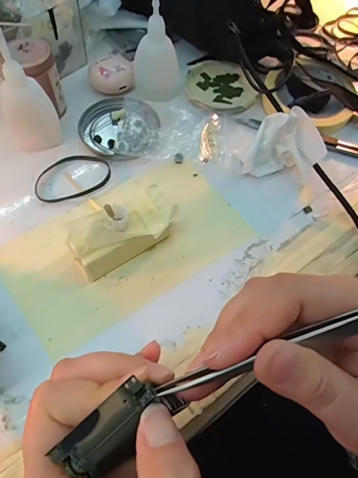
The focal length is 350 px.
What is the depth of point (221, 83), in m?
0.380
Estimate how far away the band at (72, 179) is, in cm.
32.0
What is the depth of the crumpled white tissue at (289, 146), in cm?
32.3
